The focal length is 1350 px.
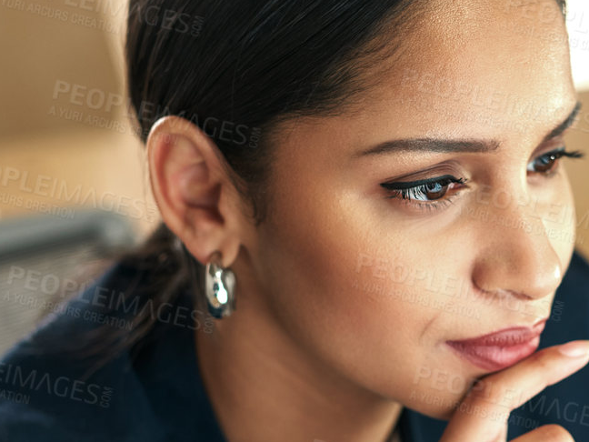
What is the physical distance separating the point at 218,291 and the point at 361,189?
0.16m

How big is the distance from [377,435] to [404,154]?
1.04 ft

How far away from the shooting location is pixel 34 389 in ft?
2.77

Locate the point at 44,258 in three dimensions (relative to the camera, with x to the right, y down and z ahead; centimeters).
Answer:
(-20, 3, 112)

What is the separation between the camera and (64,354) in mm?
861

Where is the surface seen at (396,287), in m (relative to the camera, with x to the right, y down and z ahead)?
(0.05, 0.03, 0.63)

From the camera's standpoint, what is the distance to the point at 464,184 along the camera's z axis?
589 millimetres

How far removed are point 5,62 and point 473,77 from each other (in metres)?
1.87

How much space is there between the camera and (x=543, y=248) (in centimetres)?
57

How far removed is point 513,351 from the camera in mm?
626

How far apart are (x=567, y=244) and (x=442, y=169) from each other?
0.10 meters

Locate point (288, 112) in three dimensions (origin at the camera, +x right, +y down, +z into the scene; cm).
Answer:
(0, -5, 64)

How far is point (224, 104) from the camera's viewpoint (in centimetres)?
67

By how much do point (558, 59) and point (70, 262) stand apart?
0.61m

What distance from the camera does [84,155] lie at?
204 cm

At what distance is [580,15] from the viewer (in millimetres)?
991

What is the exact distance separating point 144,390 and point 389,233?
0.28 m

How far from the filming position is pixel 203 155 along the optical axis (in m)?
0.68
